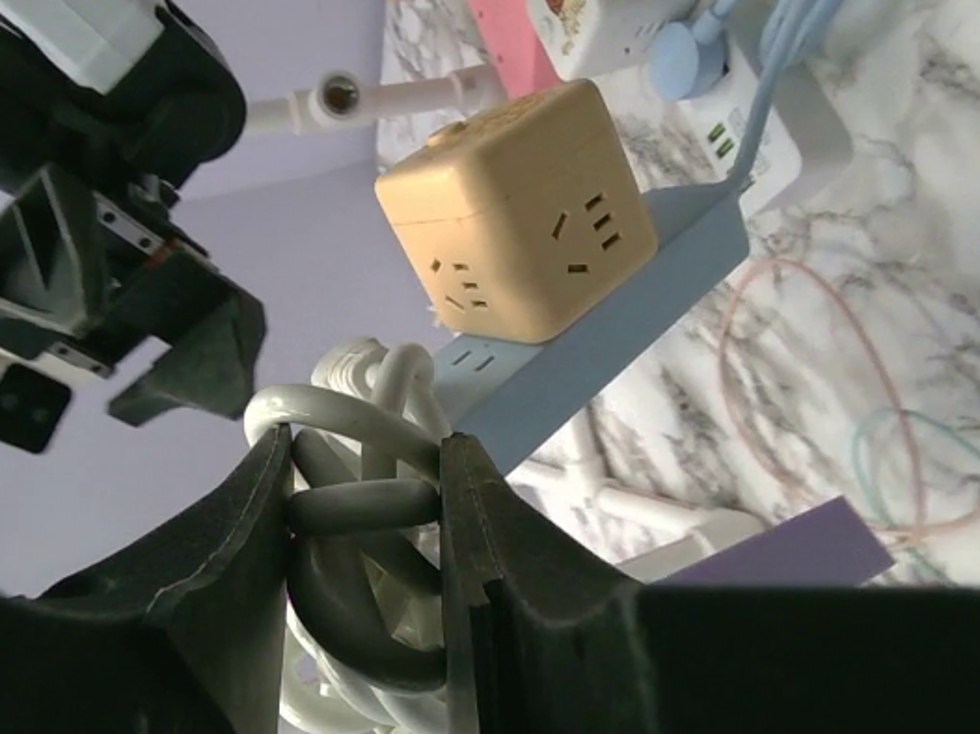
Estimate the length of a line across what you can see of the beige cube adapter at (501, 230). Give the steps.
Real size ~ 6.9 cm
Edges: (417, 273), (629, 167)
Apparent size = sqrt((629 - 417)**2 + (273 - 167)**2) = 237 px
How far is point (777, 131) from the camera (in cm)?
35.7
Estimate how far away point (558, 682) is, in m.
0.03
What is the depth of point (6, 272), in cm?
31.1
